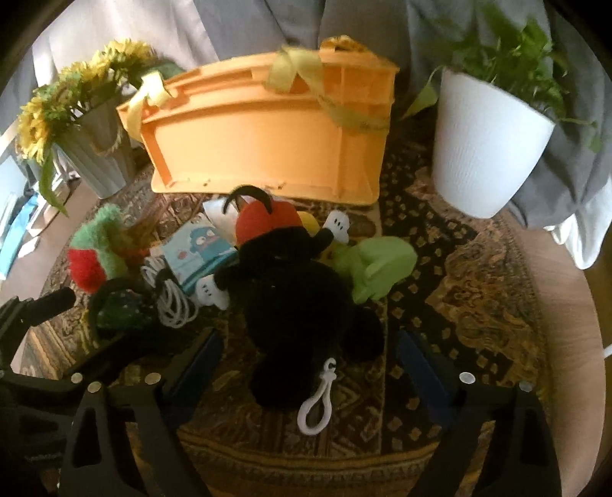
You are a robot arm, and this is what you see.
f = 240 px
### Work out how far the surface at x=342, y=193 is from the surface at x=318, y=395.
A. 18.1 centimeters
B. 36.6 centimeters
A. 18.1 centimeters

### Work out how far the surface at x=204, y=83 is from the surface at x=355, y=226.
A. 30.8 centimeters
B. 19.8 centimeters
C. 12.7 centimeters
B. 19.8 centimeters

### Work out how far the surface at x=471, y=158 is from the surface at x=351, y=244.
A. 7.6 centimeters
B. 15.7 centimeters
B. 15.7 centimeters

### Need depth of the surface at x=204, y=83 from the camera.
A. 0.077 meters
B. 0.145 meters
B. 0.145 meters

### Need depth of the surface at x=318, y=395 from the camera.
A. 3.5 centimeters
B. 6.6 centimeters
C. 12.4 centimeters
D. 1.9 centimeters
C. 12.4 centimeters

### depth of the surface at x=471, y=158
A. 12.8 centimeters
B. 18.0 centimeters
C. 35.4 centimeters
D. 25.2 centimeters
B. 18.0 centimeters

